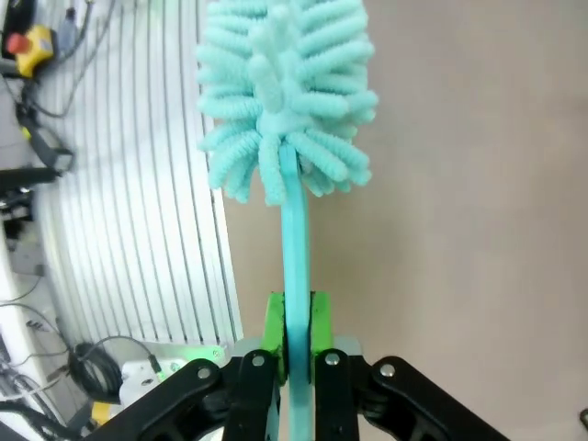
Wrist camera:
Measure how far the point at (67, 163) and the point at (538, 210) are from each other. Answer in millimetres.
approx. 679 mm
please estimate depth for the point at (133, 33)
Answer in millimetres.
approx. 434 mm
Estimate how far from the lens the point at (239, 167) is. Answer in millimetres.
approx. 122 mm
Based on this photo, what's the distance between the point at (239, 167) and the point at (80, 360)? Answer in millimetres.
approx. 705 mm
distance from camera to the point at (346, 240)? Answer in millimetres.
approx. 288 mm
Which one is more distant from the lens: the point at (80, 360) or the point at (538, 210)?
the point at (80, 360)
